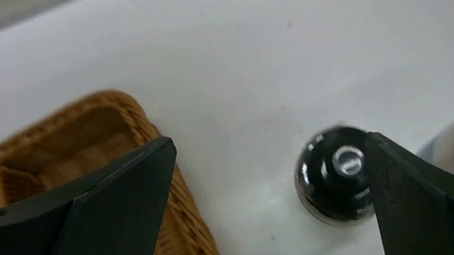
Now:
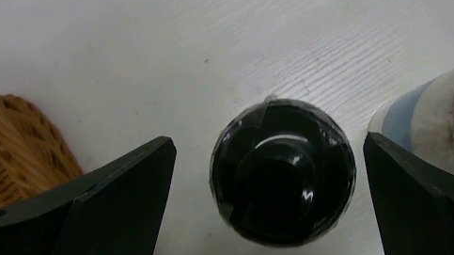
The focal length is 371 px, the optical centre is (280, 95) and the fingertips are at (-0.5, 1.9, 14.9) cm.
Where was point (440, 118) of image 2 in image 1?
[449, 145]
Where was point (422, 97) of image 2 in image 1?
[438, 136]
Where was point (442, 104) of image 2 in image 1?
[449, 137]
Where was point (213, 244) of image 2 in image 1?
[277, 249]
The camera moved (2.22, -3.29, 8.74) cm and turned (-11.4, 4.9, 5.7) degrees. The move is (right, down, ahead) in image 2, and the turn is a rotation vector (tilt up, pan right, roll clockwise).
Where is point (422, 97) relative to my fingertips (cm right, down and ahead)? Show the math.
Same point in image 1: (438, 136)
Lens distortion: small
With the camera's turn undone = (438, 136) rotated by (11.4, -4.9, -5.7) degrees = (402, 48)
Shift in y = 48 - 97 = -49 px
Pixels from centre = 48 - 95 = -47 px
Depth = (focal length · move down - pixels from centre · move ahead) / shift = (371 · (-3.29) - (-47) · 8.74) / (-49) = (-1220.59 - (-410.78)) / (-49) = -809.81 / (-49) = 16.5 cm
Right of the camera = (x - centre x) · depth / focal length = (422 - 280) · 16.5 / 371 = 6.3 cm
Down from the camera = (y - centre y) · depth / focal length = (97 - 95) · 16.5 / 371 = 0.1 cm
Offset = (right, down, depth) - fingertips = (6.3, 0.1, 16.5) - (-0.5, 1.9, 14.9) = (6.8, -1.8, 1.6) cm
If I closed now, would that point be between the fingertips? no
